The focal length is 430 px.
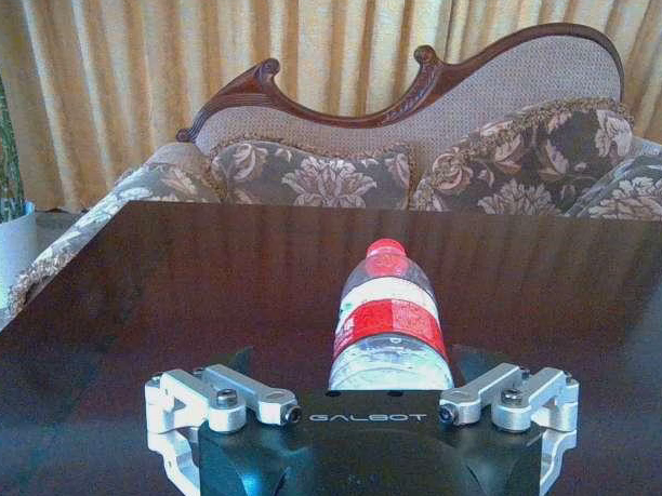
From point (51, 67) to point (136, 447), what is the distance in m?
2.253

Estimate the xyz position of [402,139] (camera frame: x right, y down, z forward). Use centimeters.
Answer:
(27.1, -40.7, 160.5)

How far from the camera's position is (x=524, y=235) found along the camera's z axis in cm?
48.9

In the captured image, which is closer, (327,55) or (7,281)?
(7,281)

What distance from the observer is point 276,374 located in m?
0.284

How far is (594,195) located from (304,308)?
125.2 cm

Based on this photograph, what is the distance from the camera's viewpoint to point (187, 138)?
158.4 cm

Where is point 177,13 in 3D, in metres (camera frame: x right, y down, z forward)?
(-0.680, -1.045, 1.900)

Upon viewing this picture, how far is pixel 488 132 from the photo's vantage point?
1457 millimetres

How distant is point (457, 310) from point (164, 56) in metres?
2.072

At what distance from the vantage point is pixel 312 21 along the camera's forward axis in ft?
6.346

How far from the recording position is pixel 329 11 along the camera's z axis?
1921mm

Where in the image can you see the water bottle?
(387, 320)

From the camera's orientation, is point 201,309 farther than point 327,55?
No

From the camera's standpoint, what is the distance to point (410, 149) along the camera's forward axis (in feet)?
5.050

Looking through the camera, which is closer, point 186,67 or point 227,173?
point 227,173

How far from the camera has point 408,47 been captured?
6.551 ft

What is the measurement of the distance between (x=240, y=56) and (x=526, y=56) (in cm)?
122.1
